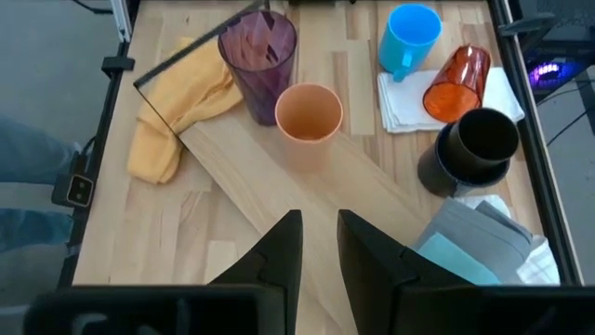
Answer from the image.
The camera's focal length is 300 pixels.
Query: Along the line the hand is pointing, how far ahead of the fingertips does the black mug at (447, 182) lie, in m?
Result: Close to 0.307 m.
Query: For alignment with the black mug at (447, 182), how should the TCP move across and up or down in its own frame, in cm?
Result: Go 21.1 cm to the right and 11.6 cm down.
